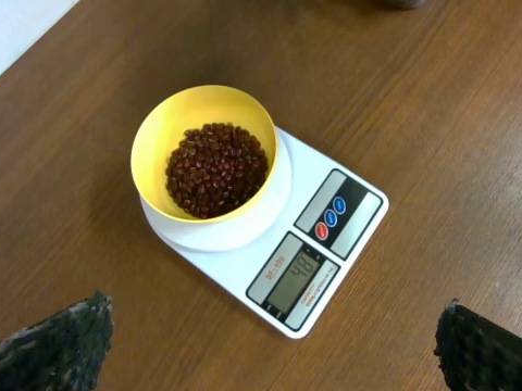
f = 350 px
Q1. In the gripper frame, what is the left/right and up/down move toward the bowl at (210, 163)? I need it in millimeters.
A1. left 61 millimeters / down 39 millimeters

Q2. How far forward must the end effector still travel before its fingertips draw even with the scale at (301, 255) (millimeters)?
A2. 186 millimeters

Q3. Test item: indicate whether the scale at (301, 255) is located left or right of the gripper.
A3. right

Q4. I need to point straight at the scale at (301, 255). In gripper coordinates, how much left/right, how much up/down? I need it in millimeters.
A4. right 19 millimeters / down 112 millimeters

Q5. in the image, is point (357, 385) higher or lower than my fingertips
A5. lower

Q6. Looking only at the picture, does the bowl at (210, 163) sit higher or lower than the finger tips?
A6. higher

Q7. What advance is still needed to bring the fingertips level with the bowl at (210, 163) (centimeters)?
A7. 22 centimeters

